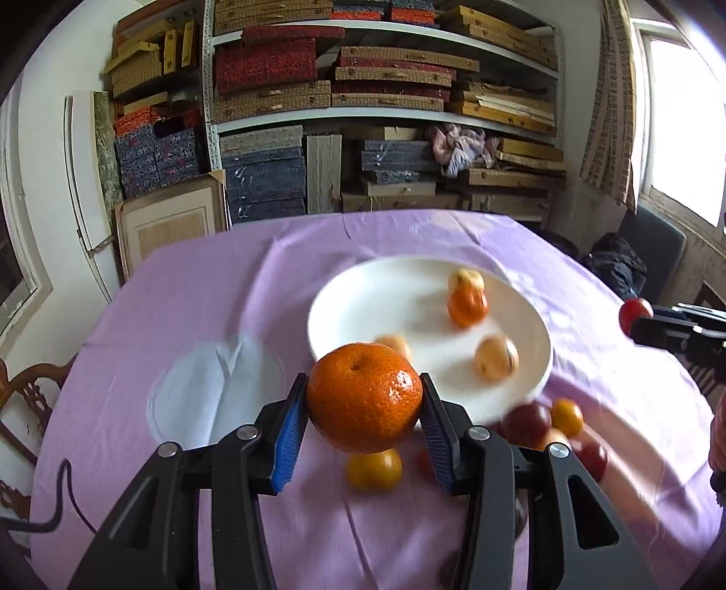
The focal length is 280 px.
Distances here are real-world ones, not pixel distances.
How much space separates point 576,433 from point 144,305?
0.585m

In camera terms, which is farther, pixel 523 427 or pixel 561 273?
pixel 561 273

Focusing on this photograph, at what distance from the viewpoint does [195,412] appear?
0.712ft

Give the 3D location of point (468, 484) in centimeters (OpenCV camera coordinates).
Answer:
(2.9, 4.8, 6.3)

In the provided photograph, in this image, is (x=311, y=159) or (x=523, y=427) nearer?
(x=523, y=427)

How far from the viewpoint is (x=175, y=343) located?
11.43 inches

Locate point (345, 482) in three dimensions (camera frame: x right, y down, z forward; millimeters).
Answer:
(-14, 127, 177)

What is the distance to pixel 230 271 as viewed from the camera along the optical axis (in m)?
0.429

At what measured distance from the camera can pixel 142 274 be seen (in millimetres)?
441

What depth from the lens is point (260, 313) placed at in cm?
33.2

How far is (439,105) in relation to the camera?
3.374 feet

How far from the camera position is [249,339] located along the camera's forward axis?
0.961 ft

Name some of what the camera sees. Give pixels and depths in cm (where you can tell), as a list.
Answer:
- wooden chair (27, 390)
- round table (204, 294): 37.3 cm
- white plate (363, 294): 33.9 cm

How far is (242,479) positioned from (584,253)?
185.1cm

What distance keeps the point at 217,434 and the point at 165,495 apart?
18.9 centimetres

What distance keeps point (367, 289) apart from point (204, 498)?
286mm

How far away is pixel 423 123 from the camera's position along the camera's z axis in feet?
3.963

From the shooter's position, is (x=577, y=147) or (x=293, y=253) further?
(x=577, y=147)
